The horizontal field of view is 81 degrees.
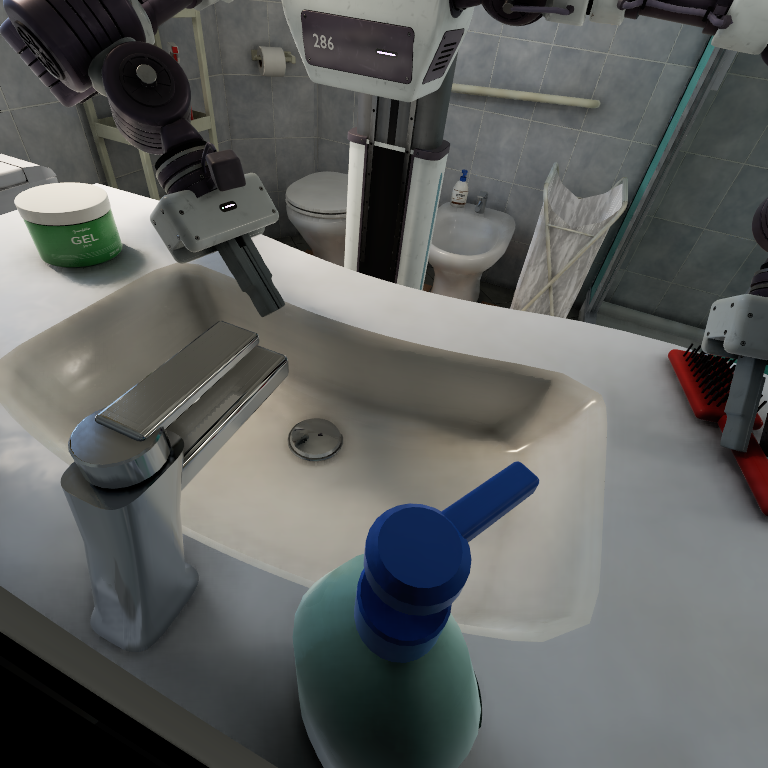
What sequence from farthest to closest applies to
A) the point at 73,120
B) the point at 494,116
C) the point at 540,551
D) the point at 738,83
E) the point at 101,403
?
the point at 494,116 → the point at 738,83 → the point at 73,120 → the point at 101,403 → the point at 540,551

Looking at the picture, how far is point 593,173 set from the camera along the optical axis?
1.920 meters

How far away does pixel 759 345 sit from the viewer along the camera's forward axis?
0.384 metres

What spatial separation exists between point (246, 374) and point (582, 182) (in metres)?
2.114

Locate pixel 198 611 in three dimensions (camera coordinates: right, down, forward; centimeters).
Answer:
(-11.6, 14.2, 27.7)

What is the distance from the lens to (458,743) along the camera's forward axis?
0.150 meters

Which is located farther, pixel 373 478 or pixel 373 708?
pixel 373 478

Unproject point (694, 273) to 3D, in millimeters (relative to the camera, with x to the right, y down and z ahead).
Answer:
(1395, -497, 2000)

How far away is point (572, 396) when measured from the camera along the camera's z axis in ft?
1.584

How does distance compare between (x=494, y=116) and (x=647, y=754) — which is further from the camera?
(x=494, y=116)

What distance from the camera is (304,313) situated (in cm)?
53.0

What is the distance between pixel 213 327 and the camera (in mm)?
269

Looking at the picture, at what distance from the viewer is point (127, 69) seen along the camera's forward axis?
377mm

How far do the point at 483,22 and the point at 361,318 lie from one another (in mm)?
1874

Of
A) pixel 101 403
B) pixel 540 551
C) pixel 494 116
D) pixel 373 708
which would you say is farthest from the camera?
pixel 494 116

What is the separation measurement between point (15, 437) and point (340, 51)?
0.676 meters

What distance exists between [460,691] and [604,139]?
2.205 metres

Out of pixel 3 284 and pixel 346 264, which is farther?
pixel 346 264

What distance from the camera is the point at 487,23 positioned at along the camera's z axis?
5.760ft

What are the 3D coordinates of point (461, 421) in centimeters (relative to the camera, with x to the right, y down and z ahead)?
(9.5, 4.6, 54.3)

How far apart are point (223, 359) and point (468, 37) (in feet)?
6.994

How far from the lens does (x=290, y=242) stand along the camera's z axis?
8.281 ft

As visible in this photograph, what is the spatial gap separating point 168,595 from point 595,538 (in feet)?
0.998
